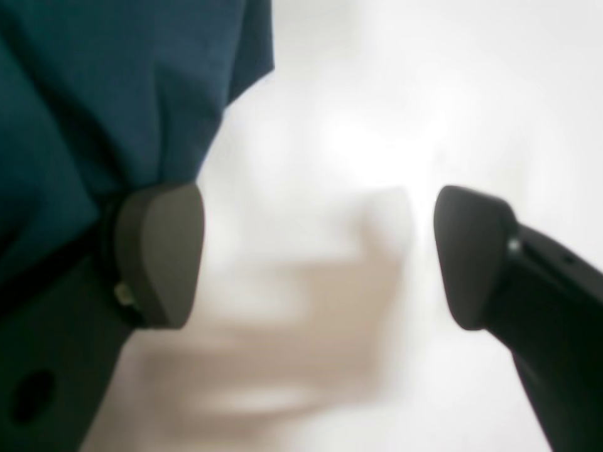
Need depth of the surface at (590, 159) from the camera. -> 0.13 metres.
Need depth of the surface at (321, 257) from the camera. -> 0.12 metres.
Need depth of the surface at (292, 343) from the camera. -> 0.13 metres.
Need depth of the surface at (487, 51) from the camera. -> 0.12 metres.
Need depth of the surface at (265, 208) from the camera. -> 0.12 metres.
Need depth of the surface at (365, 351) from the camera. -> 0.13 metres.
